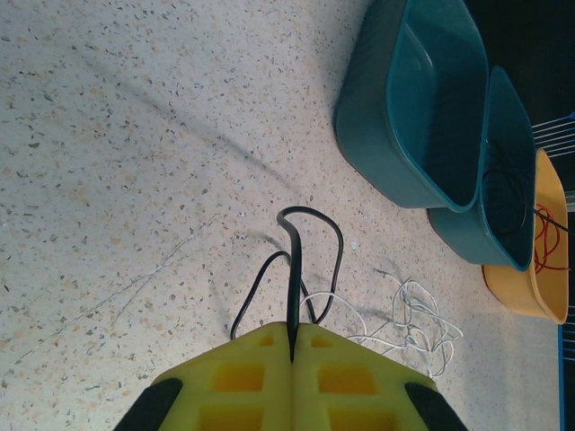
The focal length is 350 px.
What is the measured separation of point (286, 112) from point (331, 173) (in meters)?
0.07

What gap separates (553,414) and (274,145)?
28.38 inches

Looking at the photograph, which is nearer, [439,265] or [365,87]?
[365,87]

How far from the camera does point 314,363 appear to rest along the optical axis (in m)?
0.07

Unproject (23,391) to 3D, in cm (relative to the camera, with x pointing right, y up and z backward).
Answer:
(-11.7, -7.9, -15.4)

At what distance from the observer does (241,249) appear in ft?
0.78

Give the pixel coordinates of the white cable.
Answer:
(415, 310)

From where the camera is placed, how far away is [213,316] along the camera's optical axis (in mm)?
218

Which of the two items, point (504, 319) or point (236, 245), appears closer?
point (236, 245)

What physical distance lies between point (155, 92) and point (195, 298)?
127 millimetres

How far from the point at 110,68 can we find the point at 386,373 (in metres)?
0.21

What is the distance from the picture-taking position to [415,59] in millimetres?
425

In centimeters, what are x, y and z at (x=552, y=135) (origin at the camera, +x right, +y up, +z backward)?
(52.7, 15.9, -68.8)

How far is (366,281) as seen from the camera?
31.8 centimetres

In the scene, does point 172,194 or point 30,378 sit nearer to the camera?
point 30,378

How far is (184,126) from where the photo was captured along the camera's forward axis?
220mm

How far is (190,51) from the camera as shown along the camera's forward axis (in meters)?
0.23

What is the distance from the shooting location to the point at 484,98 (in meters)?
0.39
